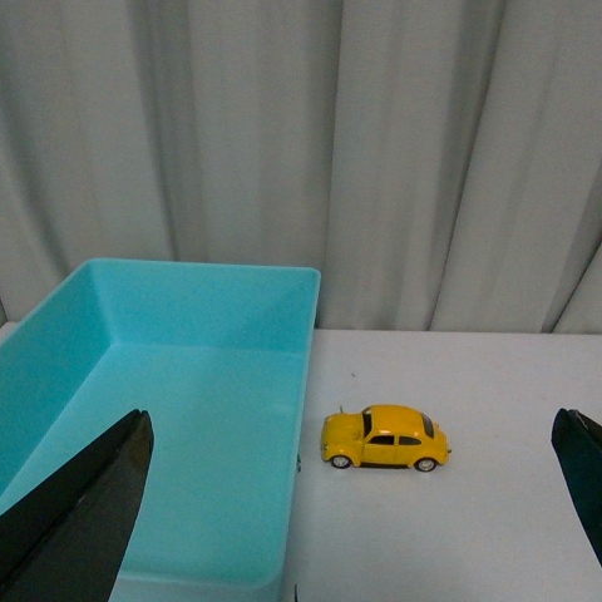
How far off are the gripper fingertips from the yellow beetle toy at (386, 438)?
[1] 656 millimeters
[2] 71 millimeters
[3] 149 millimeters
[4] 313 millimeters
[4]
